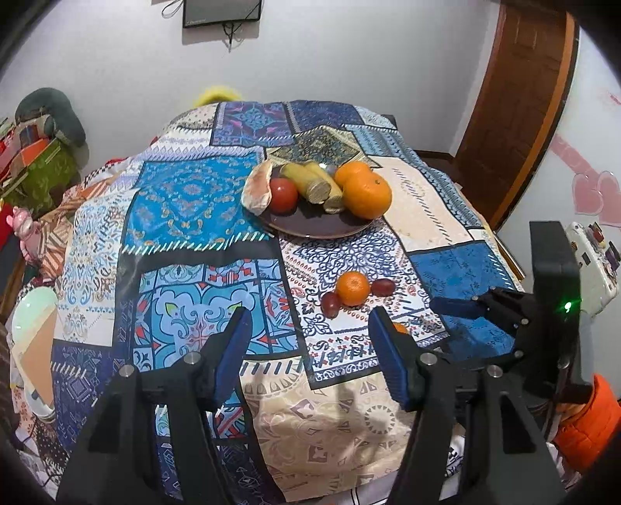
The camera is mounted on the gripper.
Based on this photo, what's the distance between the spot at pixel 428,239 and the spot at pixel 395,124? I need it in cm. -> Approx. 137.1 centimeters
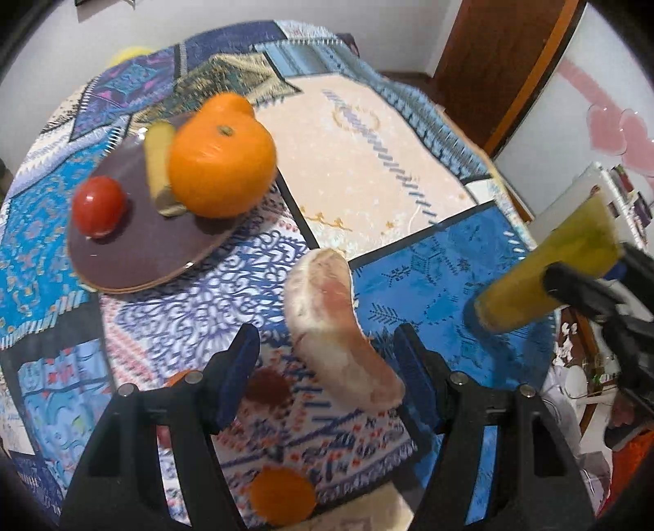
Based on this photo, what's the distance between the spot at pixel 270,249 and the spot at pixel 403,258? I need it in cm. -> Approx. 9.3 centimeters
